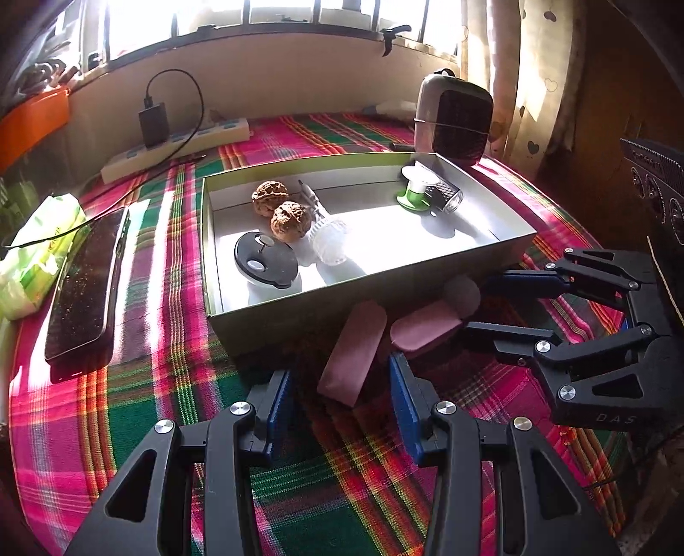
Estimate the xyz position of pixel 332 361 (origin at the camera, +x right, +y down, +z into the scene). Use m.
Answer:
(-0.004, 0.030, 0.108)

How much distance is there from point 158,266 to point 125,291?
33mm

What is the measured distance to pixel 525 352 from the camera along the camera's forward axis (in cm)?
9.9

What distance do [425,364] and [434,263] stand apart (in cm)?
5.5

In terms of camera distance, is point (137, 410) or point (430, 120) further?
point (430, 120)

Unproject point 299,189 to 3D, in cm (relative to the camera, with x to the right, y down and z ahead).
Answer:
(-3.9, -9.2, 22.4)

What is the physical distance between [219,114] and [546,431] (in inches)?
23.33

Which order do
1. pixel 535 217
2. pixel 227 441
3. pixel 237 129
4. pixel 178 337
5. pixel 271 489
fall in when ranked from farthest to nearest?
pixel 237 129 > pixel 535 217 > pixel 178 337 > pixel 271 489 > pixel 227 441

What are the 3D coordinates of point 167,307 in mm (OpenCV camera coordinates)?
(-109, 10, 139)

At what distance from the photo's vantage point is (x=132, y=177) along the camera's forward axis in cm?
26.7

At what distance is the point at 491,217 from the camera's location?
0.705ft

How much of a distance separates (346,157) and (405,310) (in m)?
0.154

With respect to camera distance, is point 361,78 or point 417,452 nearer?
point 417,452

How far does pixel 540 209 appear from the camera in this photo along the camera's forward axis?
0.294 metres

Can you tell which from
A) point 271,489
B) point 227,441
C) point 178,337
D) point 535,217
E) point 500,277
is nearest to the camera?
point 227,441

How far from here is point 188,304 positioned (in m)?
0.142

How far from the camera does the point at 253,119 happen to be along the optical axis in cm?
42.4

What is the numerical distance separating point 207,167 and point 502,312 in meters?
0.344

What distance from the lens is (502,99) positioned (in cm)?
35.3

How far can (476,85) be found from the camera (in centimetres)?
24.5

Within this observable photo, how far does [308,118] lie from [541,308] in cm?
50.7

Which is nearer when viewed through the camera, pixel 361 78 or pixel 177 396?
pixel 177 396

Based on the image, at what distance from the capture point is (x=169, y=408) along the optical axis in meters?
0.103
